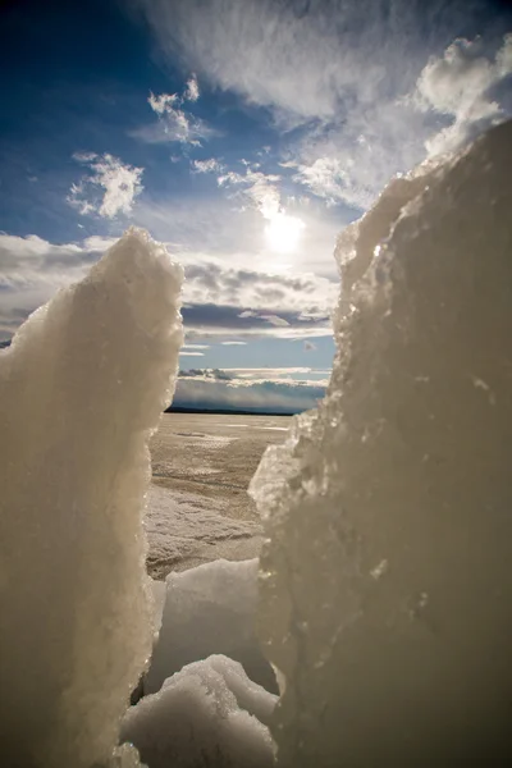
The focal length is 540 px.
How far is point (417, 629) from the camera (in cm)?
75.9
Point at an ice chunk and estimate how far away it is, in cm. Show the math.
Position in the image: (210, 621)
Edge pixels: (151, 693), (254, 560)
Span in pixels = √((254 − 151)² + (693 − 560)²) = 168 px
Physical span ≈ 40.0 cm
Distance from the camera = focal length × physical span / span in pixels = 540 × 40.0 / 168 = 128.6 cm
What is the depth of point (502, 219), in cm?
76.0
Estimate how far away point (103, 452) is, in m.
0.949
